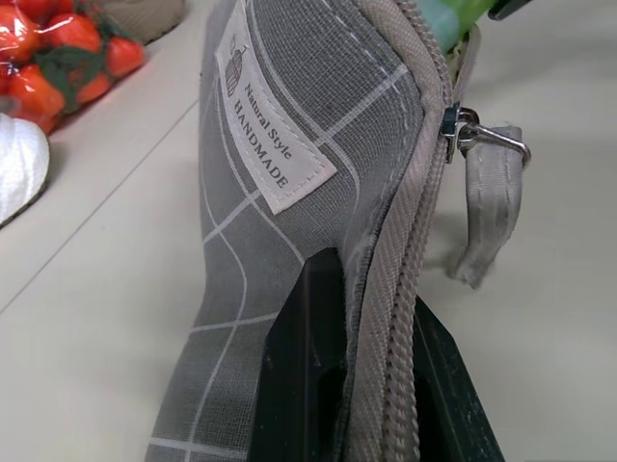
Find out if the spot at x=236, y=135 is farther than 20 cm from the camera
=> Nope.
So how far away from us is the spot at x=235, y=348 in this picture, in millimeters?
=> Approx. 115 mm.
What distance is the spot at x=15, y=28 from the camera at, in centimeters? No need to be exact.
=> Approx. 30 cm.
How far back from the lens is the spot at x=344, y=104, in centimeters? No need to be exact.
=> Approx. 9 cm.
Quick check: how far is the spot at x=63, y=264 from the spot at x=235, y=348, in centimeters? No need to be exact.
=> Approx. 16 cm.
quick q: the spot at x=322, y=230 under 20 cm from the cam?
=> Yep.
